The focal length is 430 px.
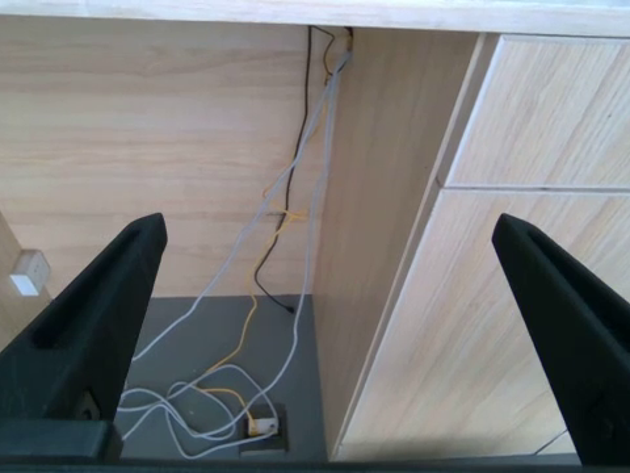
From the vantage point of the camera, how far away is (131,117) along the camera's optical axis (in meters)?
0.870

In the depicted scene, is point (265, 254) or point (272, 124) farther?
point (265, 254)

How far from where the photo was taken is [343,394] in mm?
804

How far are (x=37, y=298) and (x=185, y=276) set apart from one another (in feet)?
1.234

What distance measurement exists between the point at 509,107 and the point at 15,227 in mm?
1125

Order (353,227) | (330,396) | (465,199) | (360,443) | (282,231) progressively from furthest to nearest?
(282,231)
(330,396)
(360,443)
(353,227)
(465,199)

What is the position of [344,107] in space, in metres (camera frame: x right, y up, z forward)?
(0.052, 0.223, 0.785)

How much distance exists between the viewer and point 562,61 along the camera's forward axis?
29.7 centimetres

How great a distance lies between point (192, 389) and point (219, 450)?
0.526ft

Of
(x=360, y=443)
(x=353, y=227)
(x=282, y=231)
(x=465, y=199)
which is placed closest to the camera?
(x=465, y=199)

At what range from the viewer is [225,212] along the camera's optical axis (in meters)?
1.052

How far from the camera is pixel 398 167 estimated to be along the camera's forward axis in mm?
471

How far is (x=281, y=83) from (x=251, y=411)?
29.58 inches

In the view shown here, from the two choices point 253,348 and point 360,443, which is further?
point 253,348

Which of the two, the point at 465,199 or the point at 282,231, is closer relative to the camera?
the point at 465,199

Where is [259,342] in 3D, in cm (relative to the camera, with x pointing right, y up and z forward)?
(-14.8, -28.8, 118.2)

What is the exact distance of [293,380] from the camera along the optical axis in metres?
1.125

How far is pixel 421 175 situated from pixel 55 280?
44.90 inches

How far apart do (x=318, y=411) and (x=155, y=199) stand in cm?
64.0

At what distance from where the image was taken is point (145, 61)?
31.41 inches

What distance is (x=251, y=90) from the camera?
33.26 inches

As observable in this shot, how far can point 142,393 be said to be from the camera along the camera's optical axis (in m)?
1.078

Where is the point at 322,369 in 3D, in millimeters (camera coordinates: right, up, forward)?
(19, -331, 1087)
